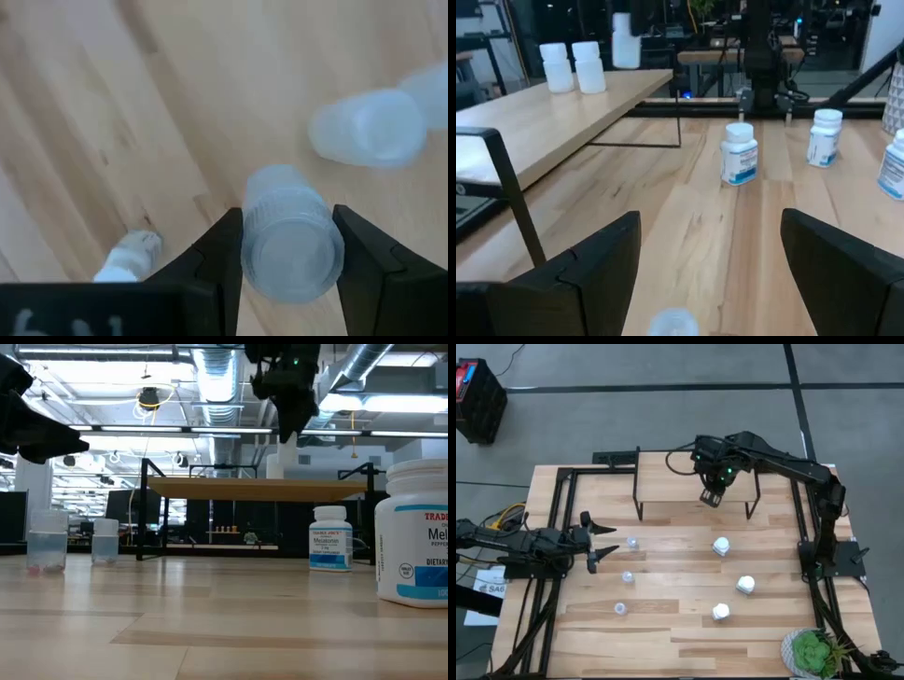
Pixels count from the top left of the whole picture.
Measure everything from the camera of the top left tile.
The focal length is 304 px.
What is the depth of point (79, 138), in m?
0.301
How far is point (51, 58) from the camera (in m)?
0.290
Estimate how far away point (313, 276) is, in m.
0.086
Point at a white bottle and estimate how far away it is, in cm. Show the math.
Position in the image: (290, 247)
Opposite edges: (243, 234), (340, 234)
Span in pixels = 340 - 243 = 97 px
Actual span ≈ 2.8 cm
Depth = focal length * actual span / span in pixels = 304 * 2.8 / 97 = 8.8 cm
